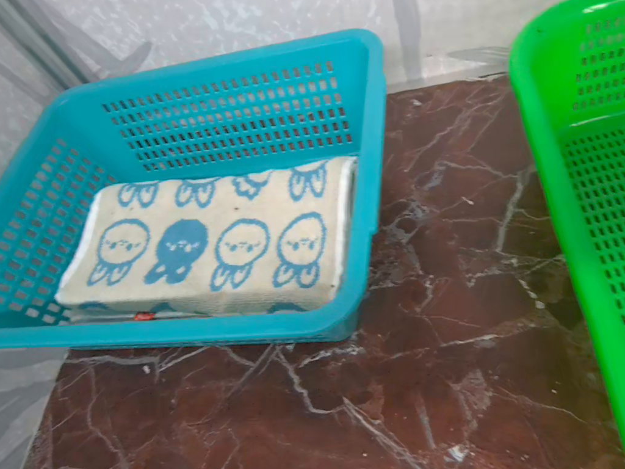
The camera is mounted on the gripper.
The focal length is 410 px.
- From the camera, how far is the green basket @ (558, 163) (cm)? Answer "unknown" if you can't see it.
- 23.8 centimetres
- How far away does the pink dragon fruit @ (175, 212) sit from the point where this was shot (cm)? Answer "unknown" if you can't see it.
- unknown
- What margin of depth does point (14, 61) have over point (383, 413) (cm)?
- 22.4 centimetres
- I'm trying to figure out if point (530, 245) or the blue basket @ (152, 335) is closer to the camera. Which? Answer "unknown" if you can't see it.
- The blue basket @ (152, 335)
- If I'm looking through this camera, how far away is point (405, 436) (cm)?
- 27.7 centimetres
